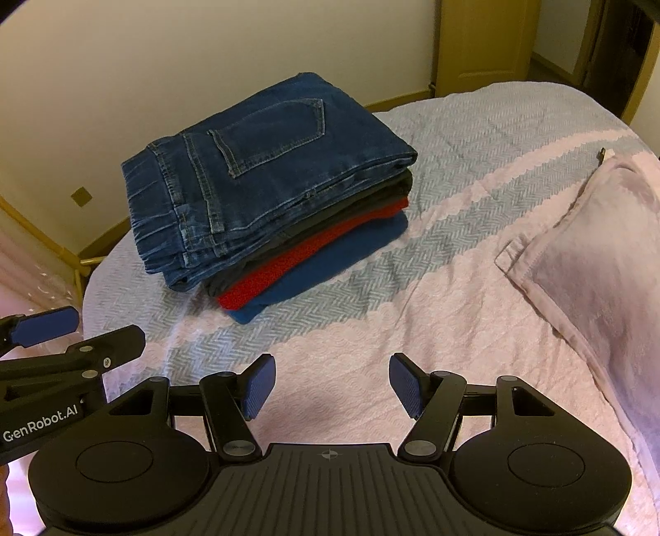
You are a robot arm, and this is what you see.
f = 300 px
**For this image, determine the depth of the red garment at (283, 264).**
about 0.357 m

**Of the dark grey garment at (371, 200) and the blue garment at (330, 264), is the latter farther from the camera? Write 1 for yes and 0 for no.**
1

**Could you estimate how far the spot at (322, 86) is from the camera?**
about 0.360 m

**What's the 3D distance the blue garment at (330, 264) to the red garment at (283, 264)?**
about 0.067 m

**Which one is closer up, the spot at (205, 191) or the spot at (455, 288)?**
the spot at (205, 191)

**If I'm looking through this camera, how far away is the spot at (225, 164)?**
about 0.297 m

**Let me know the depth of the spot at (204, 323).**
about 0.388 m

